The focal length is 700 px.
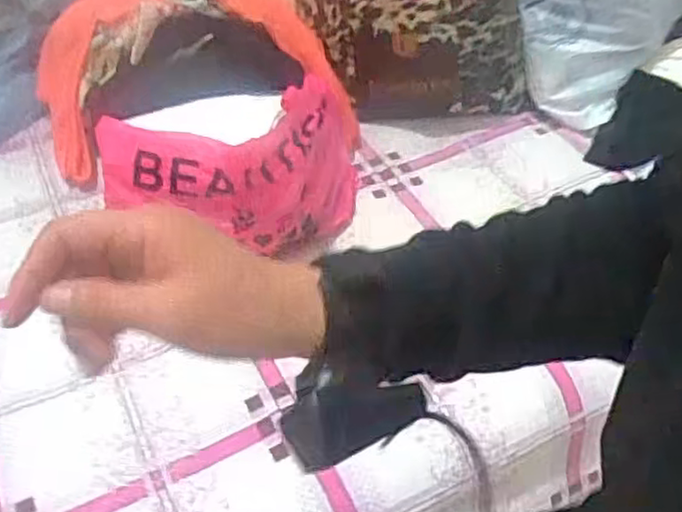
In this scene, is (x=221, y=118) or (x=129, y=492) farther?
(x=221, y=118)

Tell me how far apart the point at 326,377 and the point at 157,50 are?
27.22 inches

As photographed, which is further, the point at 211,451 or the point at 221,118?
the point at 221,118

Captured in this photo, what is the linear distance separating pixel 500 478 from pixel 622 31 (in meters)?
0.752

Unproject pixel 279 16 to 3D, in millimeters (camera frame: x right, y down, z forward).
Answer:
(-93, -361, 1027)

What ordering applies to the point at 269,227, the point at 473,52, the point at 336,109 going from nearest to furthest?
the point at 269,227 → the point at 336,109 → the point at 473,52

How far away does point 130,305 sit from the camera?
0.281 meters

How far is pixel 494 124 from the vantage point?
48.43 inches

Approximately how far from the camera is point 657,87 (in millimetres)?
1185

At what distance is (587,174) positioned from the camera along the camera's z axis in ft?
3.826

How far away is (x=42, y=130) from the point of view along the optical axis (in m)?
1.052

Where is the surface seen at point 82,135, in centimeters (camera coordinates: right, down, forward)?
(-38.2, -17.8, 99.2)

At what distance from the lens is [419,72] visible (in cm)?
109.6

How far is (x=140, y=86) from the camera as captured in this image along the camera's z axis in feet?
3.124

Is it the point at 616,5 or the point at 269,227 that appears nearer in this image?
the point at 269,227

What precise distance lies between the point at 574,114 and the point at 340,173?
479 mm

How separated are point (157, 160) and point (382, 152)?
47.0 cm

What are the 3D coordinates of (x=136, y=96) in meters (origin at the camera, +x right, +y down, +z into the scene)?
(-0.293, -0.229, 0.967)

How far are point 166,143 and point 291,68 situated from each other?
0.273m

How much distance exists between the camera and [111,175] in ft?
2.574

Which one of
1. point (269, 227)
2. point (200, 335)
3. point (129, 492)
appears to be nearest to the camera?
point (200, 335)

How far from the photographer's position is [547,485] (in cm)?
90.6

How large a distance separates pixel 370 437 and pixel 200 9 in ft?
2.348
